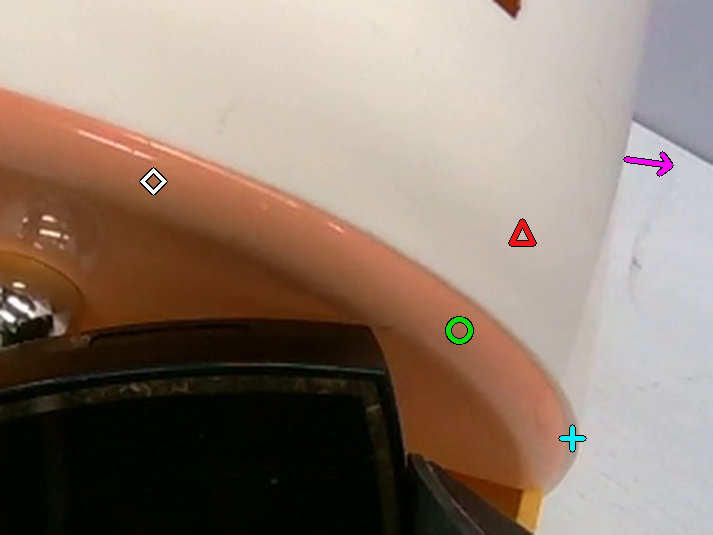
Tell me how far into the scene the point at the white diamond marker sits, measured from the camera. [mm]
126
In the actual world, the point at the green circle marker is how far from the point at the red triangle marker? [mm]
19
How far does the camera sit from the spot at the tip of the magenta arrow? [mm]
449
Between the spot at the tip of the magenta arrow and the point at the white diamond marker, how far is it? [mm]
367
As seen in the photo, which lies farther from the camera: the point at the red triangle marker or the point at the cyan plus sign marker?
point at the cyan plus sign marker
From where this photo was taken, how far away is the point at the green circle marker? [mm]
151
